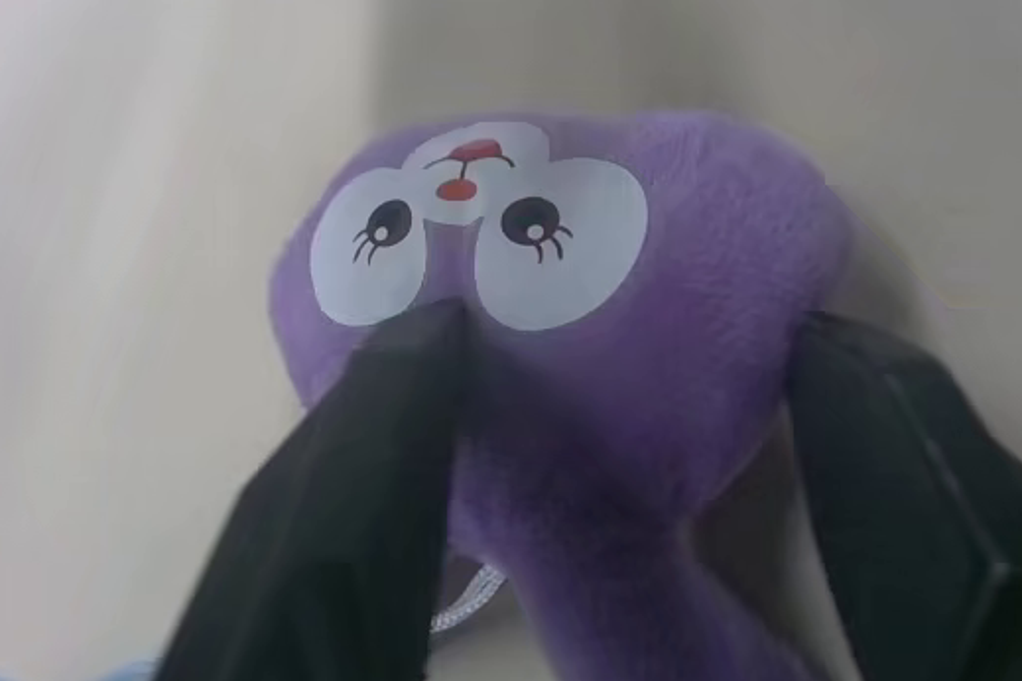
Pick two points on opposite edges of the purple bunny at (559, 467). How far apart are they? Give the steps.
Real size ≈ 8.1 cm
Edges: (559, 117), (559, 676)
Size in pixels = 676 − 117 = 559 px
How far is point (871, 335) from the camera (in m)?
0.089
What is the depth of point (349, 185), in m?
0.133
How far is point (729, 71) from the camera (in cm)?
17.6
